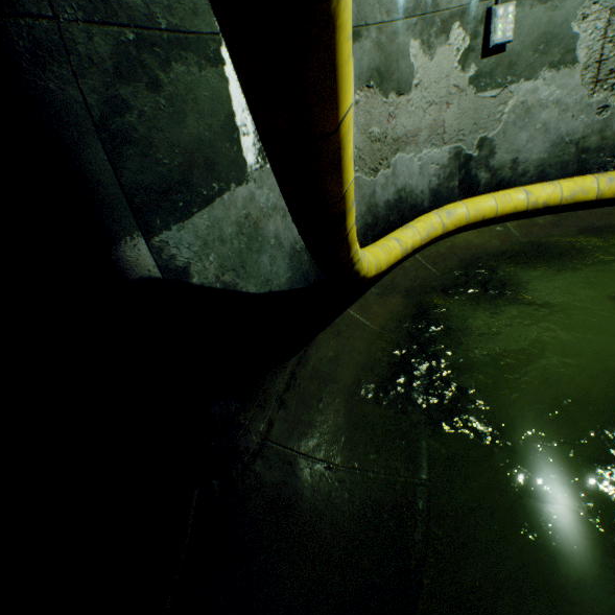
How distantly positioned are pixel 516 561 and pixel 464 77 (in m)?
5.26

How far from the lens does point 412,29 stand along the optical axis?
3.88 metres

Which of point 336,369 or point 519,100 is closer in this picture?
point 336,369

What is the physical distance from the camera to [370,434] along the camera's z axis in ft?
9.71

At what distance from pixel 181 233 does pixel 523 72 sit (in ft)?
16.9

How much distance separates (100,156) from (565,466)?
3667 millimetres

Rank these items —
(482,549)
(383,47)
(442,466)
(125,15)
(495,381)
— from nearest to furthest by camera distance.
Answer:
(125,15), (482,549), (442,466), (495,381), (383,47)

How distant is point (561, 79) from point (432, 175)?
201 cm

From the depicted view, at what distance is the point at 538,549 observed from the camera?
2183 millimetres

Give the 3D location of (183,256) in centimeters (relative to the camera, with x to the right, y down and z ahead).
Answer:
(-80, -33, 215)

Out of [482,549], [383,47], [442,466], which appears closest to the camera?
[482,549]

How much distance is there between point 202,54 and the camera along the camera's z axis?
85.9 inches

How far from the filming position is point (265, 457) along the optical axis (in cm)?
267

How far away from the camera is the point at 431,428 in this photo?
306 cm

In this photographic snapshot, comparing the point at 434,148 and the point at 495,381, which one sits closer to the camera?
the point at 495,381

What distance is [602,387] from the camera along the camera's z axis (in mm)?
3013

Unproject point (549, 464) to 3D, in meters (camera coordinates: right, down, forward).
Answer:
(1.89, 1.22, 2.59)

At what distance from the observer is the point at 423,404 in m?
3.14

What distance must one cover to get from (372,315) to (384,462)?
1875 millimetres

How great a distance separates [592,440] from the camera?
8.74ft

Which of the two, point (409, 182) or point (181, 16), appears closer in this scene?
point (181, 16)

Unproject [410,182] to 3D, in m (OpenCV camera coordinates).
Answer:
(1.52, -1.84, 4.89)

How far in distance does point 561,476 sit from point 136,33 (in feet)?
12.9
